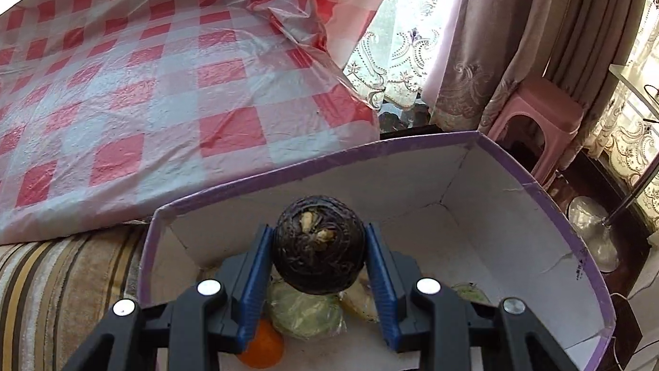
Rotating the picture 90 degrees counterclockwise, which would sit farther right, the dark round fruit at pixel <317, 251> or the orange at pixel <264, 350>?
the orange
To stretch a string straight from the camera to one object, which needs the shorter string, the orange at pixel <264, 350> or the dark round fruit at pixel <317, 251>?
the dark round fruit
